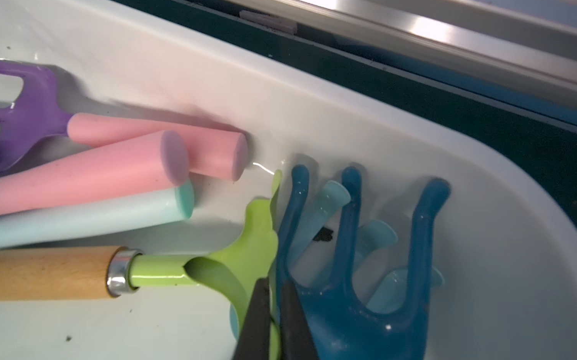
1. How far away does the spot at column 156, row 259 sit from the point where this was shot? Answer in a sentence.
Relative to the camera, the spot at column 156, row 259 sits at a depth of 12.2 centimetres.
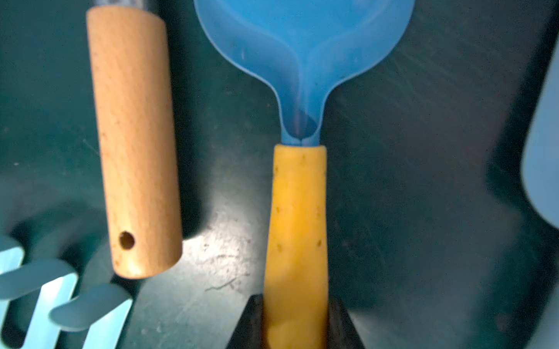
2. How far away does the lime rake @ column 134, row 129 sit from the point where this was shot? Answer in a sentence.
Relative to the camera, the lime rake @ column 134, row 129 sits at a depth of 8.5 centimetres.
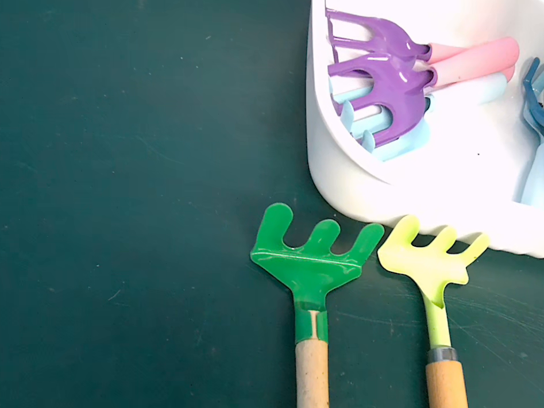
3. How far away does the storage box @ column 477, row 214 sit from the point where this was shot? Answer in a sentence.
Relative to the camera, the storage box @ column 477, row 214 sits at a depth of 21.6 centimetres.
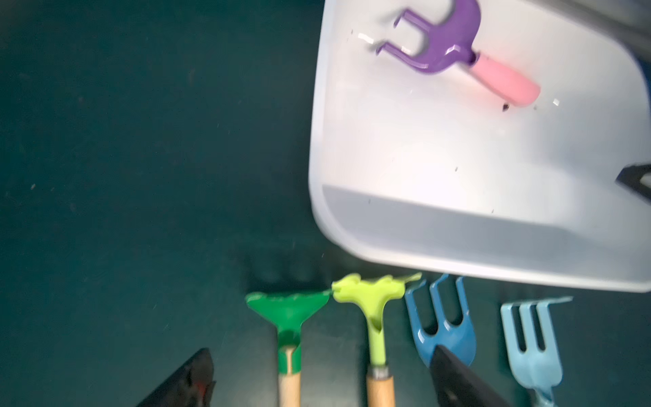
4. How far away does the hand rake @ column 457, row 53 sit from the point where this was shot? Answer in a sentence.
Relative to the camera, the hand rake @ column 457, row 53 sits at a depth of 23.8 centimetres.
